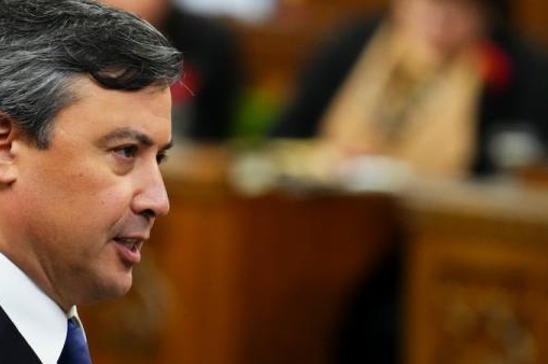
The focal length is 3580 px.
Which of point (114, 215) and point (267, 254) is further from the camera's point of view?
point (267, 254)

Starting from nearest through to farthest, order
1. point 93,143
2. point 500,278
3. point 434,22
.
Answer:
point 93,143
point 500,278
point 434,22

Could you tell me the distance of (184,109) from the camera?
9911 mm

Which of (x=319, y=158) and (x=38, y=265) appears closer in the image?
(x=38, y=265)

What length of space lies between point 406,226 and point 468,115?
1.32m

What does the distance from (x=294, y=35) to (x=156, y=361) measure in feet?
9.93

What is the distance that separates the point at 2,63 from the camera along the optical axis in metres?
3.18

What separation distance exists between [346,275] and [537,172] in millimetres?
544

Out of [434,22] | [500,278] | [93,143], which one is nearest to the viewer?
[93,143]

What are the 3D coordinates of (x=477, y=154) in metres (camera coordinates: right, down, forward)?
(0.54, -0.07, 9.52)

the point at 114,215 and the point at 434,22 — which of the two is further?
the point at 434,22

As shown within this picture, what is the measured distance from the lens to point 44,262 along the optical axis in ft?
10.8

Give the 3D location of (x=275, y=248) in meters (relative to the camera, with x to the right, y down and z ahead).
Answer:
(0.00, 0.15, 8.35)

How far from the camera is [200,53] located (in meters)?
10.5

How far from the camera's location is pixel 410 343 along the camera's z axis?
26.6 ft

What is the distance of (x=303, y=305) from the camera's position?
27.8 feet

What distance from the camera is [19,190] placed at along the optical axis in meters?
3.24

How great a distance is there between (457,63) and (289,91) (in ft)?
4.89

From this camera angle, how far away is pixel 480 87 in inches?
379

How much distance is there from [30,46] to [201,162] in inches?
202

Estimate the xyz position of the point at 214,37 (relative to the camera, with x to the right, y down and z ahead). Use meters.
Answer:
(-0.17, -0.43, 10.51)

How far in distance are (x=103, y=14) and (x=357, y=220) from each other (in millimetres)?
5420

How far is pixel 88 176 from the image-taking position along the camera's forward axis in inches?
127
